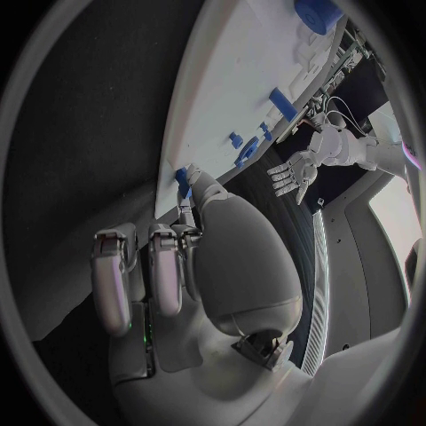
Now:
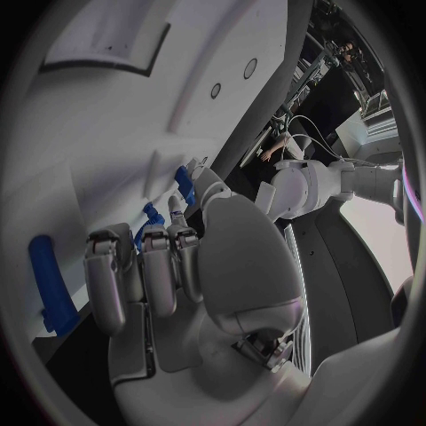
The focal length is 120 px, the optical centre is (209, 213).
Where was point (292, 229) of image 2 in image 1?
[321, 215]
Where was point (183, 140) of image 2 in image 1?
[287, 94]
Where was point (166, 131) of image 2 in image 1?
[288, 87]
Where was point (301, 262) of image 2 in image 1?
[327, 248]
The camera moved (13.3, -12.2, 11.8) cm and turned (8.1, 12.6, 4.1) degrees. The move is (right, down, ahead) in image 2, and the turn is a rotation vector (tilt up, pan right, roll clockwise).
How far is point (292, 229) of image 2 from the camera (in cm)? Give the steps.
In image 1: (321, 215)
Lens distortion: too large to triangulate
Depth by eye ≈ 271.4 cm
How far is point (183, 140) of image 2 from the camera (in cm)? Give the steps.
In image 1: (287, 94)
Lens distortion: too large to triangulate
Depth by eye ≈ 11.1 cm
